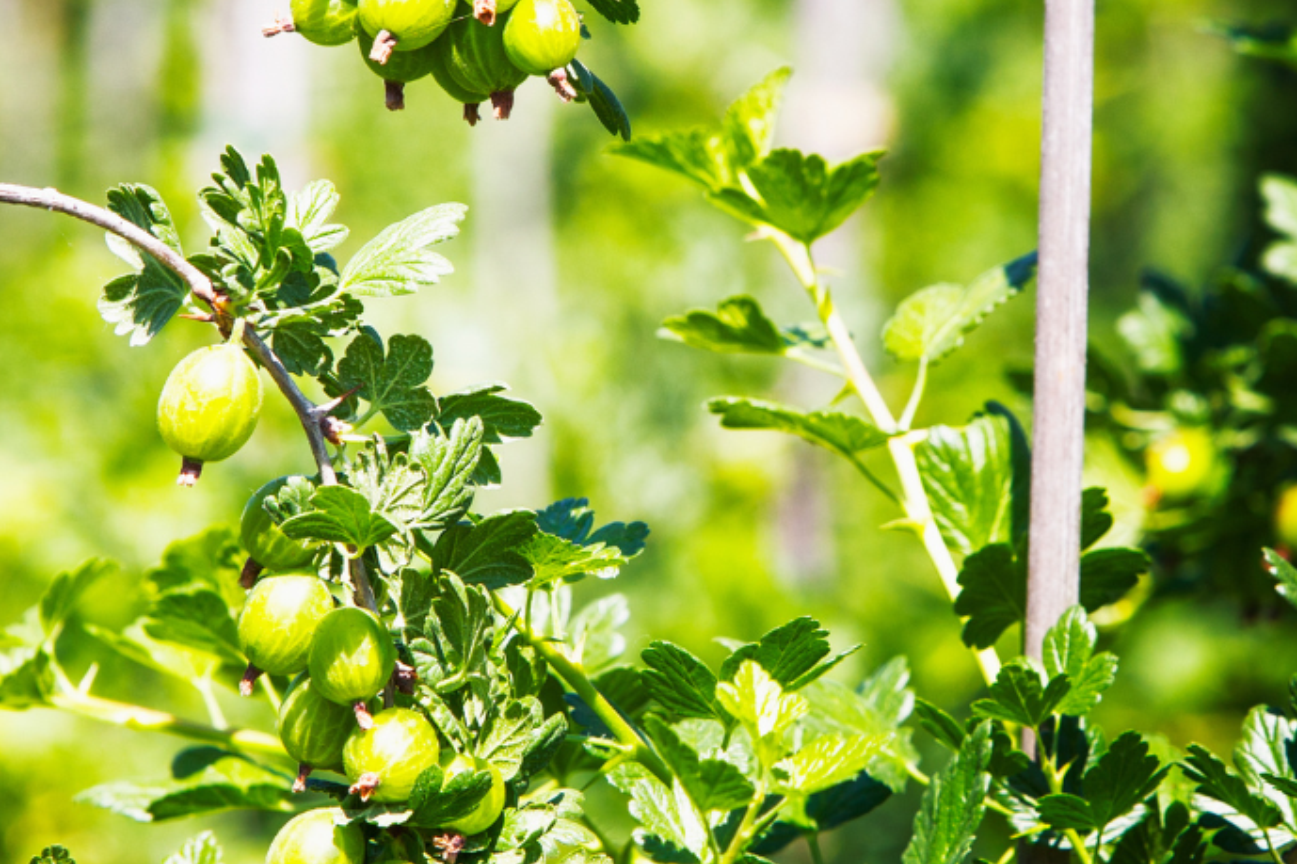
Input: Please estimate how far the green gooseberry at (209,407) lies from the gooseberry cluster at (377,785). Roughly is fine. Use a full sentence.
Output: The 3D distance between the green gooseberry at (209,407) and the gooseberry cluster at (377,785) comes to 7 centimetres.
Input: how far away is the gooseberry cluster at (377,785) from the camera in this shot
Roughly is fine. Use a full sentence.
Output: Looking through the camera, the gooseberry cluster at (377,785) is about 40 centimetres away.
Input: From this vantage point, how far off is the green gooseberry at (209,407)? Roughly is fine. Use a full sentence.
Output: The green gooseberry at (209,407) appears at a camera distance of 41 centimetres.
